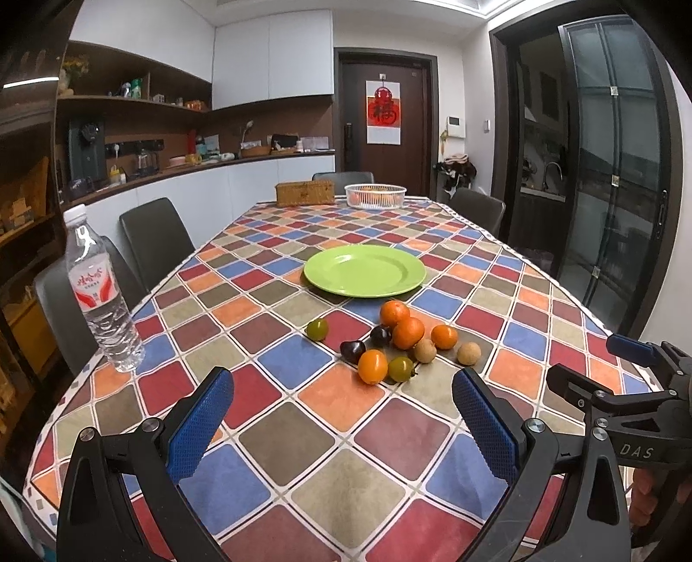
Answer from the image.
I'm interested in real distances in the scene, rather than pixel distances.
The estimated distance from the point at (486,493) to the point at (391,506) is 8 cm.
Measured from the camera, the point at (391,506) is 15 cm away.
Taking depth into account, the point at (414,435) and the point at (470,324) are 20 cm apart.
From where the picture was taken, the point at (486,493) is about 15 cm away.
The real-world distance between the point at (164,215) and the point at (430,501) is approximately 134 cm.
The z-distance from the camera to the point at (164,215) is 100 cm.
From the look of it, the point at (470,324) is 35 cm from the camera.
